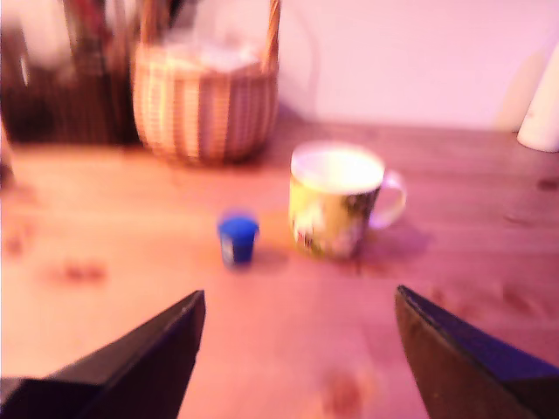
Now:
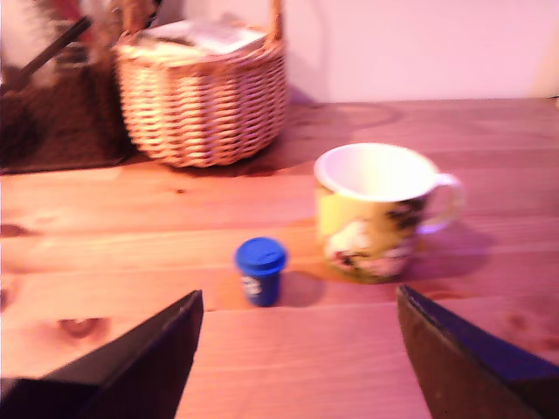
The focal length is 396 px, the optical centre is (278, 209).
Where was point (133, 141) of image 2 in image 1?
[140, 139]
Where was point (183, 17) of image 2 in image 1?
[192, 37]
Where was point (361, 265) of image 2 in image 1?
[320, 246]
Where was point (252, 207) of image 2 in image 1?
[237, 200]
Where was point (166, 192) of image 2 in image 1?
[164, 183]
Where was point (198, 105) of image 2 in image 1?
[198, 112]
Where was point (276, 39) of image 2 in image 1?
[269, 65]
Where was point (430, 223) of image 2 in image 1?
[381, 219]
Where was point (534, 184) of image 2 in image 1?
[479, 199]
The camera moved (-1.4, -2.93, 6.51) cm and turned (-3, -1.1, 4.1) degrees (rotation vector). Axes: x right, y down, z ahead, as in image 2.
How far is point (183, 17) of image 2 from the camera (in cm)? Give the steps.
Same point in image 1: (192, 37)
Lens distortion: small
Corrected for the turn = (192, 37) rotated by (3, 1.1, -4.1) degrees = (185, 19)
Shift in x = 185 − 183 = 2 px, too small to triangulate
Depth ≈ 53.9 cm
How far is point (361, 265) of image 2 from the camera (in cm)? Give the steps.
Same point in image 1: (320, 246)
Lens distortion: small
Corrected for the turn = (320, 246) rotated by (3, 1.1, -4.1) degrees = (329, 222)
Shift in y = 222 − 265 = -43 px
Pixels from centre = 222 − 209 = 13 px
Depth = (focal length × move down − pixels from centre × move ahead) ÷ shift = (396 × (-2.93) − 13 × 6.51) ÷ (-43) = (-1160.28 − 84.63) ÷ (-43) = -1244.91 ÷ (-43) = 29.0 cm
